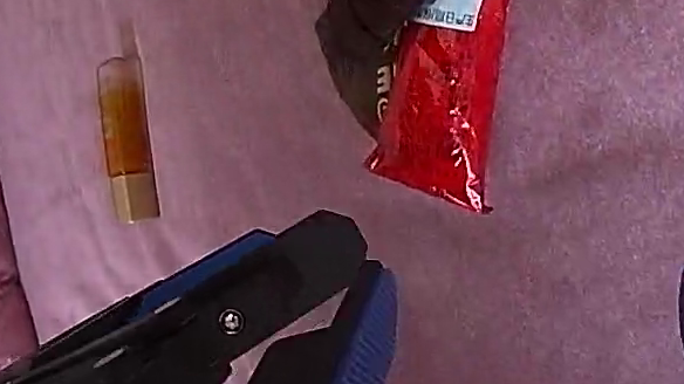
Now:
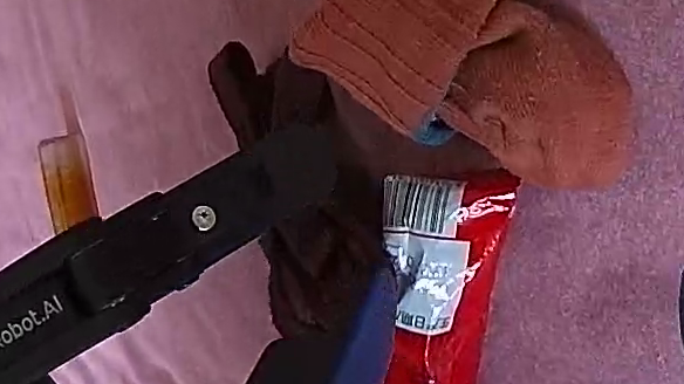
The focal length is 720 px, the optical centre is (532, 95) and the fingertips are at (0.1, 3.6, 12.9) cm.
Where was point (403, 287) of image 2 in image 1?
out of view
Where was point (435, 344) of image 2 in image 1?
[460, 42]
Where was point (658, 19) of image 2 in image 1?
out of view
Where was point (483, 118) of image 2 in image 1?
out of view
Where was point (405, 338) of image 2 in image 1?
[435, 33]
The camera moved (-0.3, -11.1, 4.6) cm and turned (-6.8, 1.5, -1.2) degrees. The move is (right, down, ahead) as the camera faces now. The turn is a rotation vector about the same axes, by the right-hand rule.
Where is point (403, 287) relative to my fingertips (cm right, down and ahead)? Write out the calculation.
In image 1: out of view, so can't triangulate
Depth by eye ≈ 18.3 cm
Right of the camera ≈ -3.4 cm
Down from the camera ≈ 5.1 cm
From the fingertips = (right, down, depth) - fingertips = (-3.4, 5.1, 18.3) - (0.1, 3.6, 12.9) = (-3.5, 1.5, 5.4) cm
Between the fingers? no
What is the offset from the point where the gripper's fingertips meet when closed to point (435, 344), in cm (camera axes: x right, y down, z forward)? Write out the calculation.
In image 1: (460, 42)
Lens distortion: small
Corrected for the turn = (460, 42) rotated by (6.8, -1.5, 1.2) degrees = (442, -47)
Disparity in y = -47 - 344 = -391 px
Pixels from centre = -47 - 95 = -142 px
Depth = (focal length × move down - pixels from centre × move ahead) / disparity = (720 × (-11.1) - (-142) × 4.6) / (-391) = (-7992 - (-653.2)) / (-391) = -7338.8 / (-391) = 18.8 cm
Right of the camera ≈ -2.7 cm
Down from the camera ≈ 6.8 cm
From the fingertips = (right, down, depth) - fingertips = (-2.7, 6.8, 18.8) - (0.1, 3.6, 12.9) = (-2.8, 3.2, 5.9) cm
Between the fingers? no
